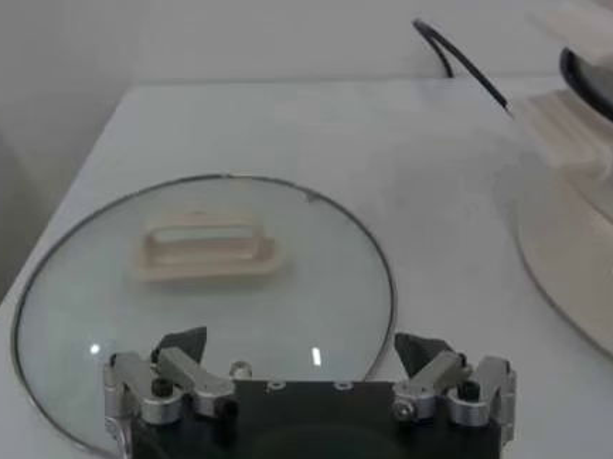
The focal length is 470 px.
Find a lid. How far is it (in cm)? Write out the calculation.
Pixel: (235, 255)
Opposite edges: (13, 357), (377, 246)
Size in pixels = √((377 - 13)² + (357 - 246)²) = 381 px
Actual size ≈ 27.9 cm
Distance = focal length × actual size / size in pixels = 470 × 27.9 / 381 = 34.4 cm
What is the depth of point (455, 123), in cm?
54.6
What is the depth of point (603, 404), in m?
0.281
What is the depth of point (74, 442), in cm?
26.4
